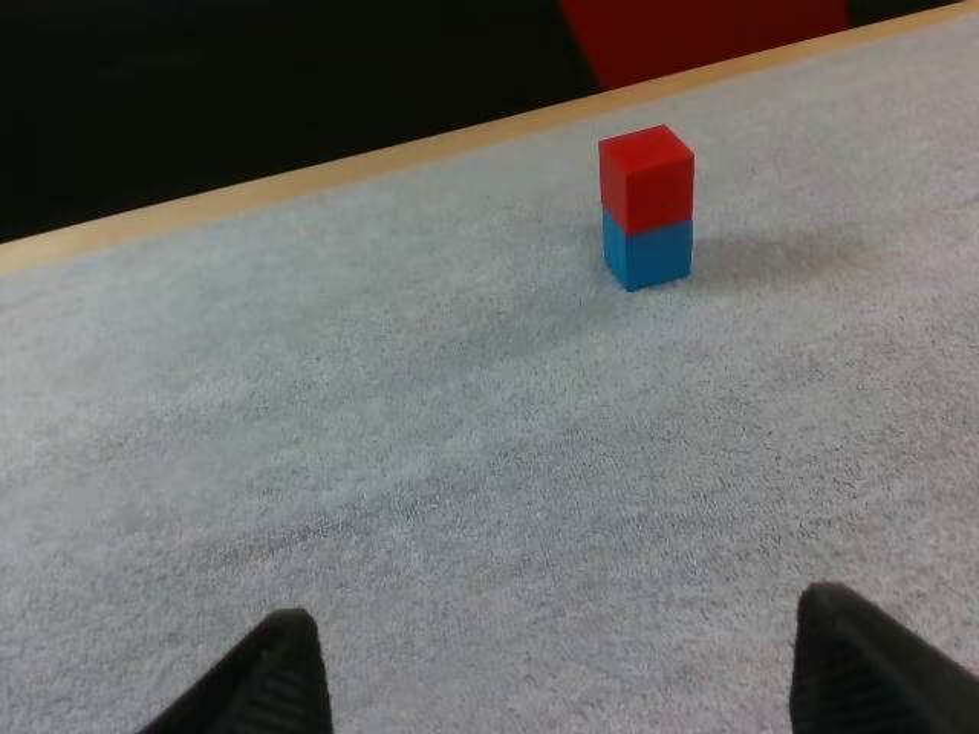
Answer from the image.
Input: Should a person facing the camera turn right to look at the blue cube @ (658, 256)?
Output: no
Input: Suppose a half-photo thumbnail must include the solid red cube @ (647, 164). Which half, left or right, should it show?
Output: right
